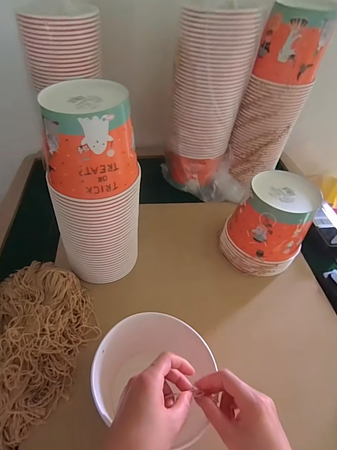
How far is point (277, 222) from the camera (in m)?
0.519
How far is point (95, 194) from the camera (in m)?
0.432
